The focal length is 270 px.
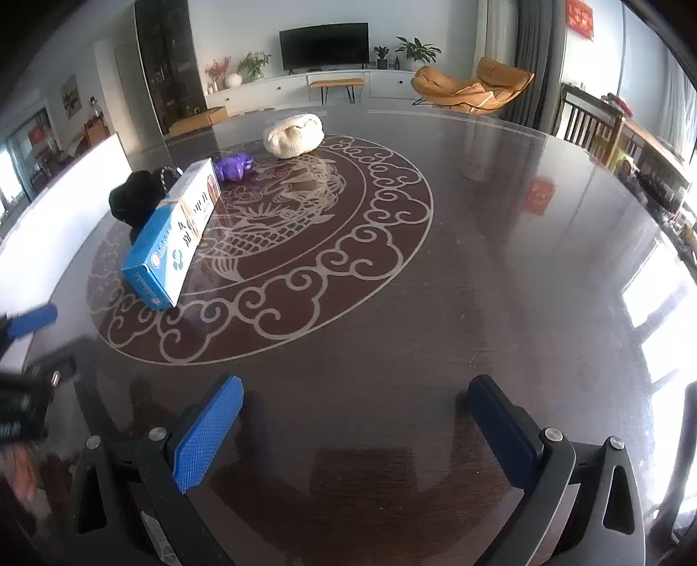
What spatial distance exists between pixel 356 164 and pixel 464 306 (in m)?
0.170

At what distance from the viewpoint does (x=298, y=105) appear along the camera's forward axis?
6.781 ft

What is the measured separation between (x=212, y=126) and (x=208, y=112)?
2.354m

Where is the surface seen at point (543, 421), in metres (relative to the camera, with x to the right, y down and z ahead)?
(0.087, 0.057, 0.091)

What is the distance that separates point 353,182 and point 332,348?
0.482 feet

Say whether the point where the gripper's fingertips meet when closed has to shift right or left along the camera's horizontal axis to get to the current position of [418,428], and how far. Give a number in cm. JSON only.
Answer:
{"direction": "right", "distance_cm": 2.5}

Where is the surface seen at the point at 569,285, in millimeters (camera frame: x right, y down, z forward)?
(145, -8, 136)

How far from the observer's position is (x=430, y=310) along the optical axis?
5.11 inches

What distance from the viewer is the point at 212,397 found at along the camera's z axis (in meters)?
0.083

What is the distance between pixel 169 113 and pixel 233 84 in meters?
0.949

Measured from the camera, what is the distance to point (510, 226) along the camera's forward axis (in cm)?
17.1

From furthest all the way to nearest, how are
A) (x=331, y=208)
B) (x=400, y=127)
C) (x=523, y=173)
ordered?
(x=400, y=127), (x=523, y=173), (x=331, y=208)

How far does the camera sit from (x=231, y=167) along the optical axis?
20.9cm

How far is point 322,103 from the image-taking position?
2.034m

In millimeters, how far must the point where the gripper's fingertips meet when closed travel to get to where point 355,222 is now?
96

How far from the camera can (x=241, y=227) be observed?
177 mm

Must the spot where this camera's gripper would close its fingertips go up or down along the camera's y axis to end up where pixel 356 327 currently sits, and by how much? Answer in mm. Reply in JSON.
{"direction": "up", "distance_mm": 22}

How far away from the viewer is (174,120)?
6.824 feet

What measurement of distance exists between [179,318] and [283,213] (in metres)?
0.103

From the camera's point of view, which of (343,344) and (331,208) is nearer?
(343,344)

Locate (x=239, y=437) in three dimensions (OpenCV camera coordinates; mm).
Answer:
(-48, 59, 94)

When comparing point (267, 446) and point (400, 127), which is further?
point (400, 127)

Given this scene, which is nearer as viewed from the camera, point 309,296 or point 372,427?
point 372,427

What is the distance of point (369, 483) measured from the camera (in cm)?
8.3

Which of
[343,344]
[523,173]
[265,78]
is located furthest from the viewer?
[265,78]

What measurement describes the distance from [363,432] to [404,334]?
0.160ft

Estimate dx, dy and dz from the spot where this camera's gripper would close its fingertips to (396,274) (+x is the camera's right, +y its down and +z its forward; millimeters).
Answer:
(23, -49, 16)
